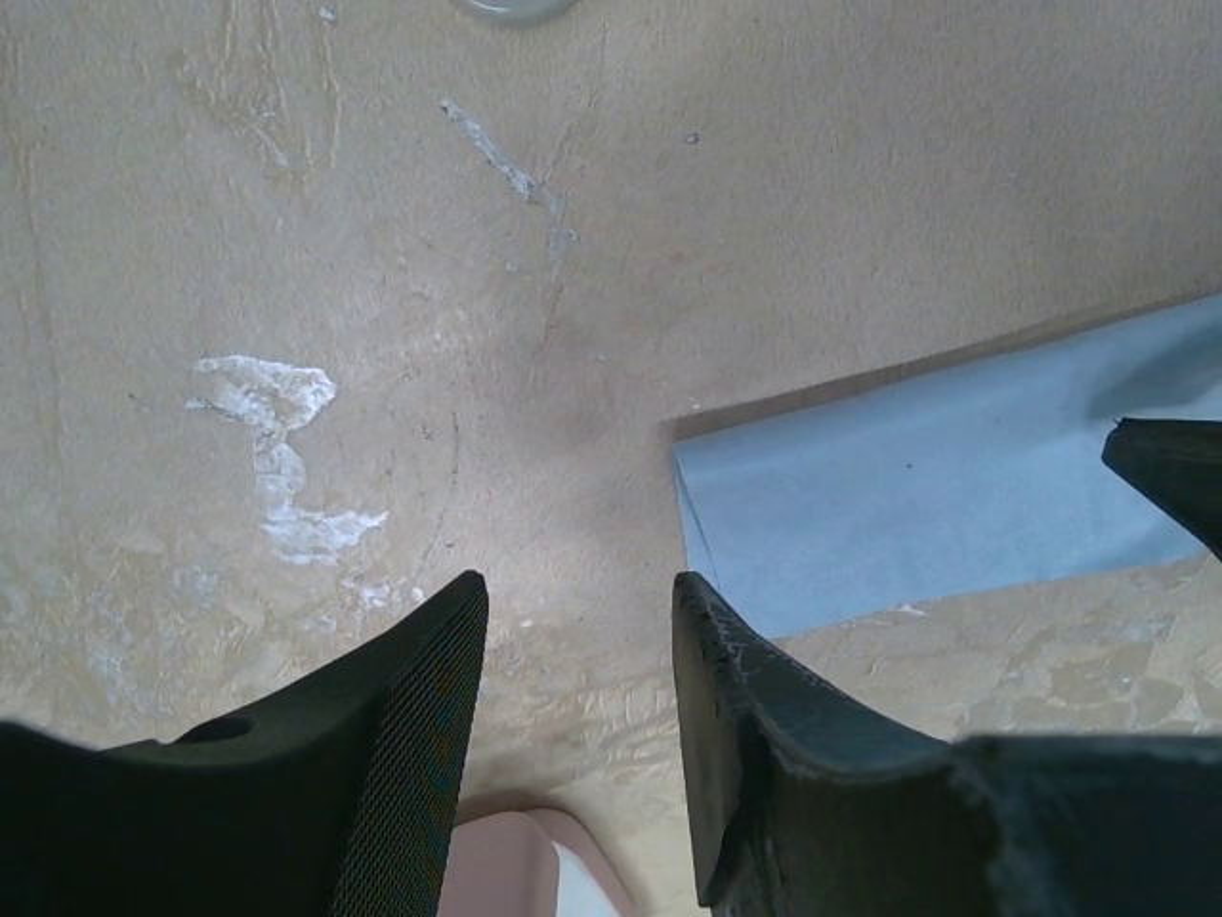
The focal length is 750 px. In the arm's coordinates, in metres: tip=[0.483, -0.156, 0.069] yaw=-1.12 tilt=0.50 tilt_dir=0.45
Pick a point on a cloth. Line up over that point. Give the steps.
Cloth: at (917, 497)
Going straight down, the gripper lands at: (587, 500)
Offset right in the picture ≈ 0.087 m
Offset up in the picture ≈ 0.000 m
Picture right, in the arm's axes = (cos(yaw), sin(yaw)) = (cos(-1.12), sin(-1.12)) = (0.436, -0.900)
Picture up, in the arm's axes = (-sin(yaw), cos(yaw)) = (0.900, 0.436)
Move = offset right × picture right + offset up × picture up = 0.087 × (0.436, -0.900) + 0.000 × (0.900, 0.436) = (0.038, -0.078) m
Goal = tip + move = (0.483, -0.156) + (0.038, -0.078) = (0.521, -0.234) m
Distance to move = √(0.038² + (-0.078)²) = 0.087 m
Lined up before the move (within 0.02 m)? 0.087 ≥ 0.02, so no
